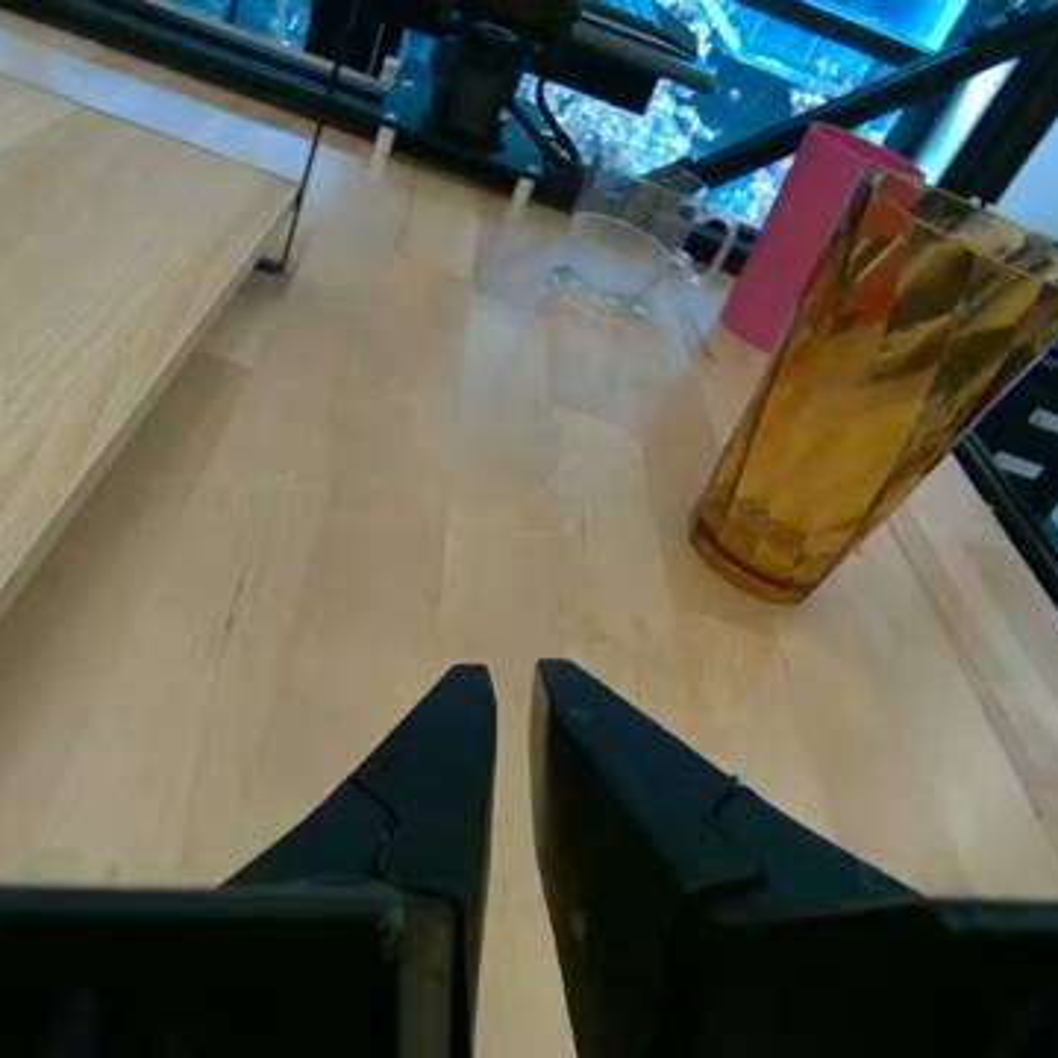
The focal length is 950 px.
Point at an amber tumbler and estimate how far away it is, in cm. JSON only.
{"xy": [941, 295], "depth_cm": 31.9}
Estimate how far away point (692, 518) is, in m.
0.437
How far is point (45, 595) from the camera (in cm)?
28.2
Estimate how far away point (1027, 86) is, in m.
0.666
